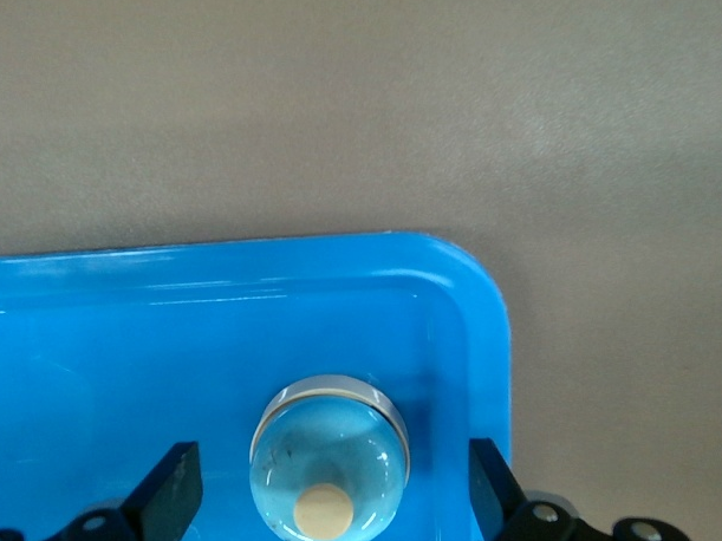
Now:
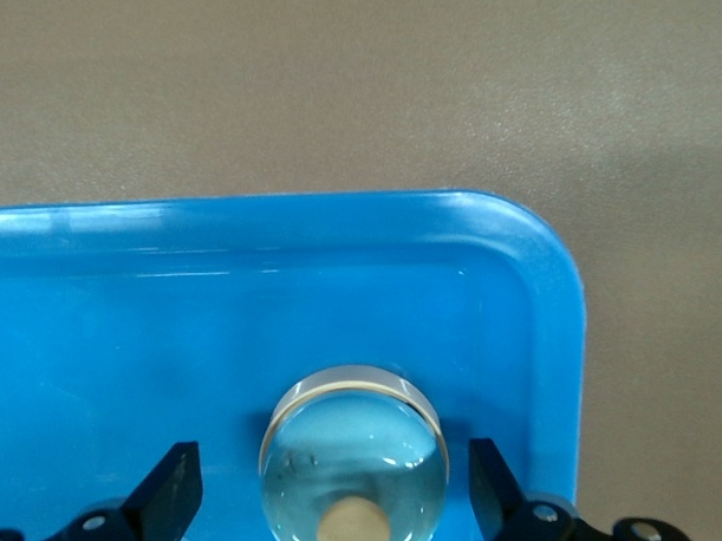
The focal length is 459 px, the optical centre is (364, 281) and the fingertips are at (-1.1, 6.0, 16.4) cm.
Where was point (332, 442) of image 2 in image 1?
[307, 439]
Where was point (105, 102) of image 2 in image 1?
[116, 161]
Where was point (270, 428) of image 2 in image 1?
[258, 428]
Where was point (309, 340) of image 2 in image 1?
[290, 354]
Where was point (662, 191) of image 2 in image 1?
[583, 222]
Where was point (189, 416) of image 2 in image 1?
[187, 419]
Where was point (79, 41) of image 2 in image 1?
[93, 114]
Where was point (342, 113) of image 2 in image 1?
[310, 165]
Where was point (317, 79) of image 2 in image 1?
[289, 138]
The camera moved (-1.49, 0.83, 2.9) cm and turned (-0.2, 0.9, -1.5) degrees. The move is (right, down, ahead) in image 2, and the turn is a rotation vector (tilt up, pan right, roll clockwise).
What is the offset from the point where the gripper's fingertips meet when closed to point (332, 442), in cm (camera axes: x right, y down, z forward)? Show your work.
In image 1: (307, 439)
Lens distortion: small
Corrected for the turn = (307, 439) rotated by (0.2, -0.9, 1.5) degrees = (296, 436)
Shift in x = 296 − 332 = -36 px
Pixels from centre = 296 − 364 = -68 px
Depth = (focal length × move right − pixels from centre × move ahead) ÷ shift = (459 × (-1.49) − (-68) × 2.9) ÷ (-36) = (-683.91 − (-197.2)) ÷ (-36) = -486.71 ÷ (-36) = 13.5 cm
Right of the camera = (x − centre x) × depth ÷ focal length = (332 − 364) × 13.5 ÷ 459 = -0.9 cm
Down from the camera = (y − centre y) × depth ÷ focal length = (442 − 281) × 13.5 ÷ 459 = 4.7 cm
From the fingertips = (right, down, depth) − fingertips = (-0.9, 4.7, 13.5) − (-1.1, 6.0, 16.4) = (0.2, -1.3, -2.9) cm
Would the fingertips close on that exact spot? maybe
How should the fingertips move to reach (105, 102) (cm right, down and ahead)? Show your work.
In image 1: (116, 161)
Lens distortion: small
Corrected for the turn = (116, 161) rotated by (0.2, -0.9, 1.5) degrees = (110, 152)
Shift in y = 152 − 102 = 50 px
Pixels from centre = 152 − 281 = -129 px
Depth = (focal length × move down − pixels from centre × move ahead) ÷ shift = (459 × 0.83 − (-129) × 2.9) ÷ 50 = (380.97 − (-374.1)) ÷ 50 = 755.07 ÷ 50 = 15.1 cm
Right of the camera = (x − centre x) × depth ÷ focal length = (105 − 364) × 15.1 ÷ 459 = -8.5 cm
Down from the camera = (y − centre y) × depth ÷ focal length = (102 − 281) × 15.1 ÷ 459 = -5.9 cm
From the fingertips = (right, down, depth) − fingertips = (-8.5, -5.9, 15.1) − (-1.1, 6.0, 16.4) = (-7.4, -11.9, -1.3) cm
Would the fingertips close on that exact spot? no
